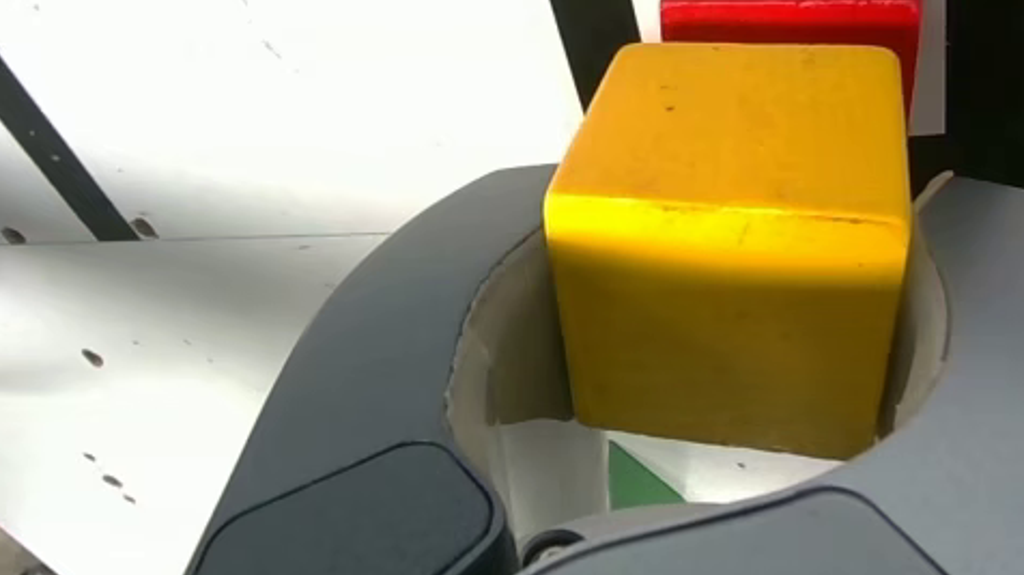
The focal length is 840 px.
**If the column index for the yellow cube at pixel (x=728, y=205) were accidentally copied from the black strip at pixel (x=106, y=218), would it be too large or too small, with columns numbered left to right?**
too small

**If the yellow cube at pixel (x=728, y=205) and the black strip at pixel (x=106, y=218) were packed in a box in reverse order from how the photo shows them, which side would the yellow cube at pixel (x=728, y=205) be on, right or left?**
left

